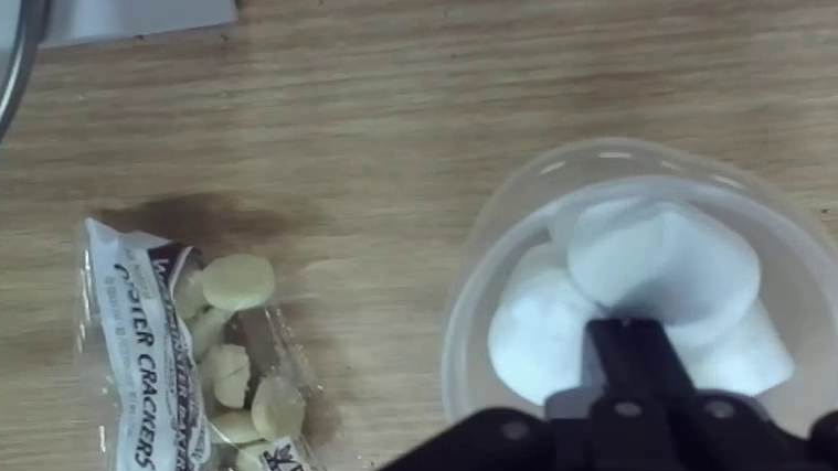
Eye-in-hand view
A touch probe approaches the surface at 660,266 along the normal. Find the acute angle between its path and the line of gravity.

9°.

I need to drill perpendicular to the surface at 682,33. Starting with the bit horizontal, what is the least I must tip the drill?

90°.

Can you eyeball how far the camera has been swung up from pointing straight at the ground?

20°.

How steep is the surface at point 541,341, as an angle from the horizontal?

11°.

